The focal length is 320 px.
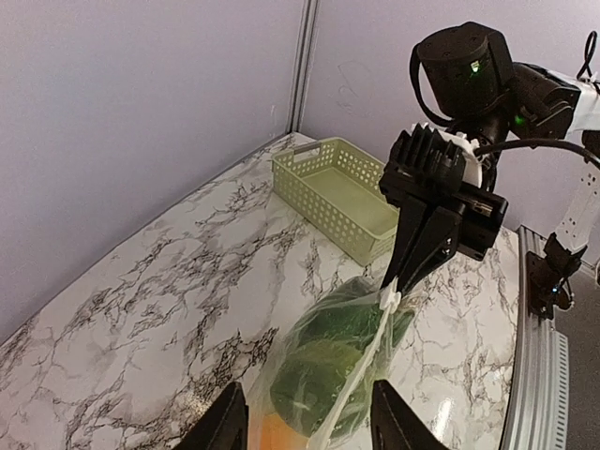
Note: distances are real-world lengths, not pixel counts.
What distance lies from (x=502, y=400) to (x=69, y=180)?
2.442ft

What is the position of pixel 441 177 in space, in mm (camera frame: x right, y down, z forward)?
(71, -28, 154)

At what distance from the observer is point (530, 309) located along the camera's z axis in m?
0.52

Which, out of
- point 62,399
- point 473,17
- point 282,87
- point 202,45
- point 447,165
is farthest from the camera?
point 282,87

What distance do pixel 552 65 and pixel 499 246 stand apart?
448 mm

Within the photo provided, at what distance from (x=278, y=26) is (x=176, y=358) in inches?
28.63

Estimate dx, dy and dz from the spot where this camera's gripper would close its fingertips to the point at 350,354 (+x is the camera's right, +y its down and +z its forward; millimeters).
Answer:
(28, 28, 103)

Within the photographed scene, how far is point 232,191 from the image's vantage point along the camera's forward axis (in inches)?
25.96

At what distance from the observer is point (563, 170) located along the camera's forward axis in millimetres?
598

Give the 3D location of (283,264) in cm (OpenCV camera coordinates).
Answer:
(-3.8, 5.7, 53.3)

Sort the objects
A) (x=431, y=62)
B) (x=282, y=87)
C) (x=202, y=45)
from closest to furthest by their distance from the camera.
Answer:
(x=431, y=62)
(x=202, y=45)
(x=282, y=87)

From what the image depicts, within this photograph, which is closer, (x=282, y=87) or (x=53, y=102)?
(x=53, y=102)

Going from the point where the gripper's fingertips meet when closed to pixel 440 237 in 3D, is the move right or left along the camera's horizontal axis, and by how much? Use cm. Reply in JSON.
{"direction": "right", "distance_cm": 9.2}

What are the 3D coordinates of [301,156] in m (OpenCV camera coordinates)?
(-0.010, -0.165, 0.684)

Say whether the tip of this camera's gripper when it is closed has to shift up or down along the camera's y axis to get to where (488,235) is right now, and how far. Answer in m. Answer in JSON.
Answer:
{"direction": "up", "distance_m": 0.050}

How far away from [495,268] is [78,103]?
81.9 centimetres

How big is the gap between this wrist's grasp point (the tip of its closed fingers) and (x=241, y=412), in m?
0.02

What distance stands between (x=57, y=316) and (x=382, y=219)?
0.64 meters

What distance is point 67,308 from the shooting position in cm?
39.2

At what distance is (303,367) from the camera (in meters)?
0.20

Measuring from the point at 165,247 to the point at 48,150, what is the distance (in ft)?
0.86

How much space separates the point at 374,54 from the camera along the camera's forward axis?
27.97 inches

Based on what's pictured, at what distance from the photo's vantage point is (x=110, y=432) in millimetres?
285

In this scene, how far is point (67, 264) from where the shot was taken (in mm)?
424

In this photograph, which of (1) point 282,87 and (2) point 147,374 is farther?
(1) point 282,87

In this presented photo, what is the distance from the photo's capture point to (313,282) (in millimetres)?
513

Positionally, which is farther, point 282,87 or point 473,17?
point 282,87
